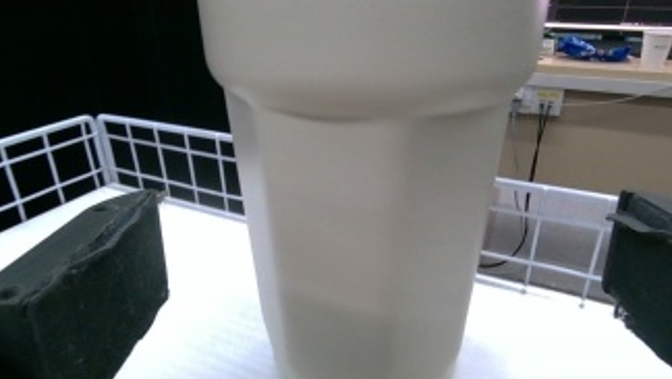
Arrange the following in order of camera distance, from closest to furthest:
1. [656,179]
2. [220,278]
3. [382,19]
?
[382,19], [220,278], [656,179]

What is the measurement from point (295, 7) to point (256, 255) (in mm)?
80

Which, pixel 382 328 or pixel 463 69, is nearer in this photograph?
pixel 463 69

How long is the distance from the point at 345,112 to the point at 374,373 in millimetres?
82

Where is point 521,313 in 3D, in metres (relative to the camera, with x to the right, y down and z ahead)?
(0.080, 0.054, 0.194)

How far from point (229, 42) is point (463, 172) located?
63mm

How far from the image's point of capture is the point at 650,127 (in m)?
1.245

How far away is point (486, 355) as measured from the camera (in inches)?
6.86

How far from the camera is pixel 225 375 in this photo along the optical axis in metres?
0.170

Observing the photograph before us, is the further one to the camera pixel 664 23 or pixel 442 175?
pixel 664 23

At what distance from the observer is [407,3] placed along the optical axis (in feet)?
0.277

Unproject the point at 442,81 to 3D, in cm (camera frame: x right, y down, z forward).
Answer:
(2.2, -2.2, 9.2)

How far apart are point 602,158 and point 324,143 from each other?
1474 mm

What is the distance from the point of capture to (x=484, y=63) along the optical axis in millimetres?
93

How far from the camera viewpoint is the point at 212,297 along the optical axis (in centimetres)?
21.1

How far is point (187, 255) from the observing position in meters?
0.242

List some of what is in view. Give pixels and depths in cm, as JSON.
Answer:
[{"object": "tumbler", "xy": [374, 185], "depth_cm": 10.6}]

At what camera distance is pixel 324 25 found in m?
0.088
